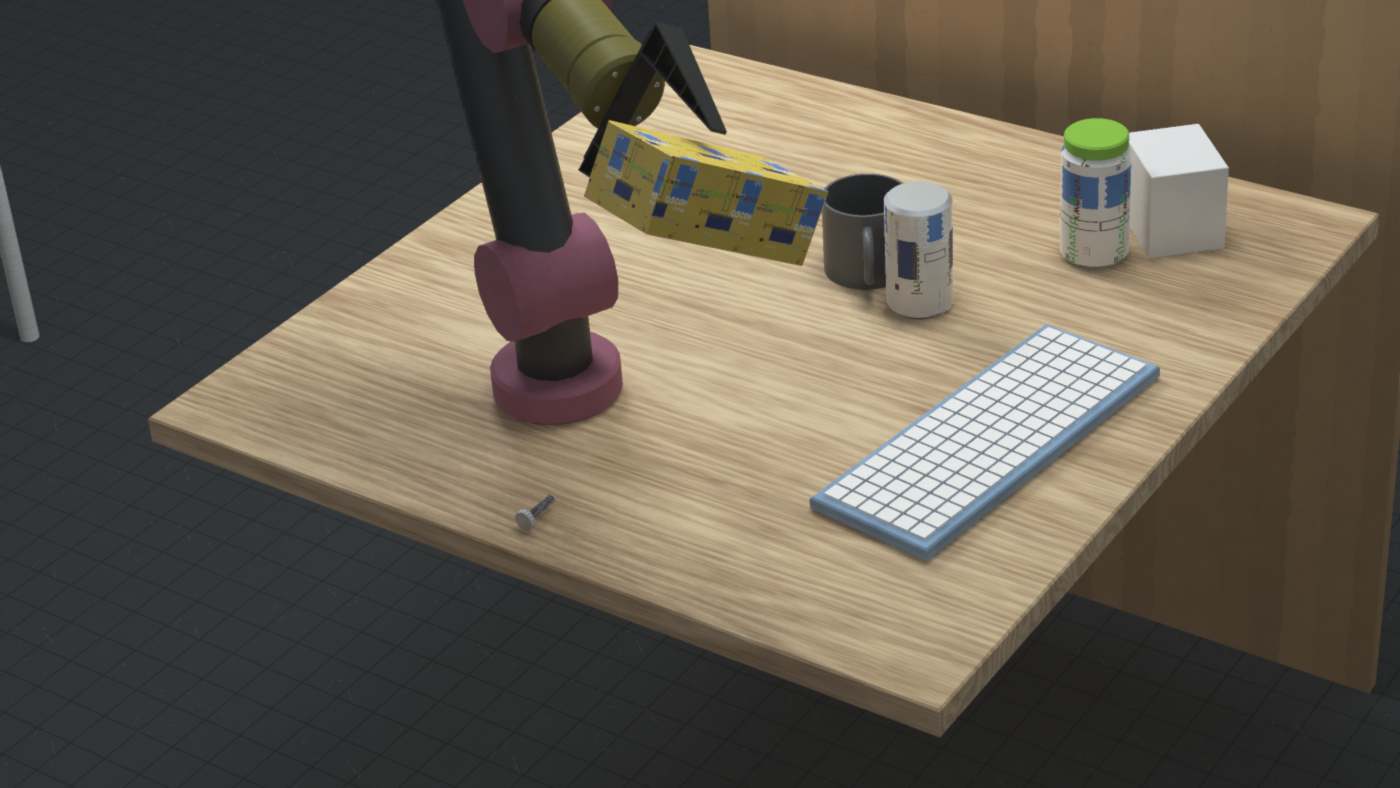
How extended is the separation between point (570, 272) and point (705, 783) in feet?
2.873

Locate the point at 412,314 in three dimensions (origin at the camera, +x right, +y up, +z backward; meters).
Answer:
(-0.288, 0.080, -2.733)

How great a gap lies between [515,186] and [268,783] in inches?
40.55

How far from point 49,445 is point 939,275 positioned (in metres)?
1.658

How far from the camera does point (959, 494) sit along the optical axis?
2390 millimetres

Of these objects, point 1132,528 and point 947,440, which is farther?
point 1132,528

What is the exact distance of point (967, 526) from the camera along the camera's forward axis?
237.1 cm

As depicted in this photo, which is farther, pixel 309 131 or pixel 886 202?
pixel 309 131

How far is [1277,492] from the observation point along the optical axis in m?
3.140

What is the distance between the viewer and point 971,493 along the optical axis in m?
2.390

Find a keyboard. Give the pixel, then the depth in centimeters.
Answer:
(984, 441), 245.6 centimeters

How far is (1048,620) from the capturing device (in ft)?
11.029

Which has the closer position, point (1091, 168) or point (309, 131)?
point (1091, 168)

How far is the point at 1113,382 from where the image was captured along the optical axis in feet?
8.277

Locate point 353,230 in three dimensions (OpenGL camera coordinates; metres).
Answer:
(-0.545, 0.257, -4.283)

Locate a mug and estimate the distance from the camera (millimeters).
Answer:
[856,230], 2683 millimeters

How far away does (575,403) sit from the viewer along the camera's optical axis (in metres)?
2.537

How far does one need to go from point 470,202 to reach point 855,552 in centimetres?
75.9

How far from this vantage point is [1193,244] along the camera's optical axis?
273.4cm
